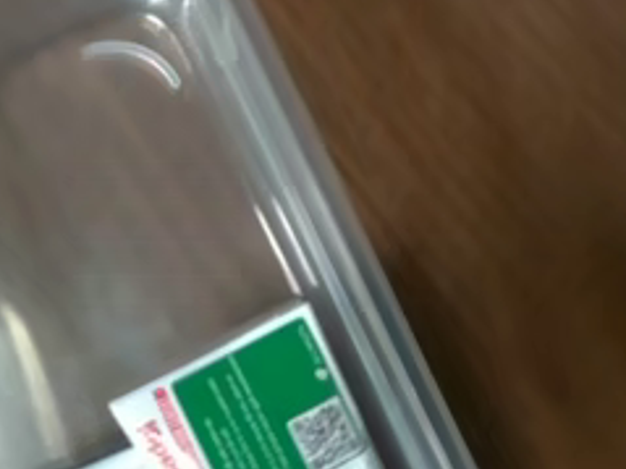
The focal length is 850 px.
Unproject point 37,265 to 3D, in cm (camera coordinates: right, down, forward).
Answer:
(-8.4, 1.0, 25.4)

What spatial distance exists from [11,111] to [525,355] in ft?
0.565

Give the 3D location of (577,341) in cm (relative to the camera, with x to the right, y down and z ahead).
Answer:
(7.7, 3.2, 25.8)

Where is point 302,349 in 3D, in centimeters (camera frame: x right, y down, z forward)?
(-0.3, 2.7, 20.0)

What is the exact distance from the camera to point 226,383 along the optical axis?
7.71 inches

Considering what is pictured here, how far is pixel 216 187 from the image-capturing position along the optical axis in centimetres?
25.8

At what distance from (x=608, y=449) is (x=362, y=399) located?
7.3 centimetres

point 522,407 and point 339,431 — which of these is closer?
point 339,431

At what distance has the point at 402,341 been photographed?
0.838 feet

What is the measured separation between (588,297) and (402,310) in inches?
2.16

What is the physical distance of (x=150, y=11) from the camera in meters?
0.261

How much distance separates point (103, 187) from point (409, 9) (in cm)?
10.7

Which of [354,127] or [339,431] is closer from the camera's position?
[339,431]

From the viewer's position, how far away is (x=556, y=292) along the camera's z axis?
25.9 cm

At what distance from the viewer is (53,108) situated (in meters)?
0.258

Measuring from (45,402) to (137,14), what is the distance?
0.401 ft

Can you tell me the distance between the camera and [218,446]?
0.194 meters

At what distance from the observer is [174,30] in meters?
0.261

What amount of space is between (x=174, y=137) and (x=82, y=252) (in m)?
0.045

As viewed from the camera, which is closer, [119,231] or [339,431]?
[339,431]

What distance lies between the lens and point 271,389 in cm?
19.6
